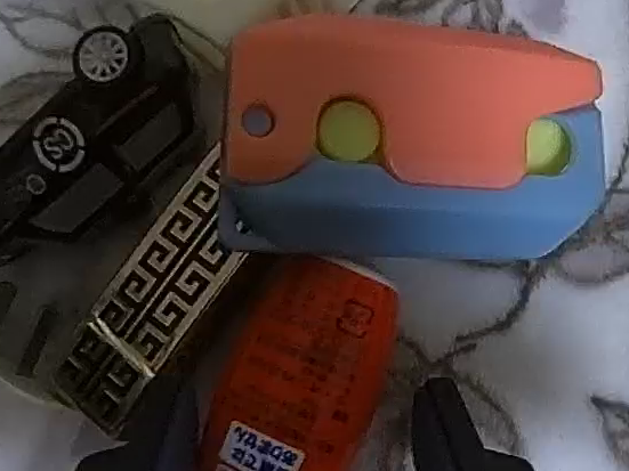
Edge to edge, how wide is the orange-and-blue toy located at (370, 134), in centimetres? ~4 centimeters
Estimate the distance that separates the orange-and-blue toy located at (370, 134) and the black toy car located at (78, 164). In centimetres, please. ~6 centimeters
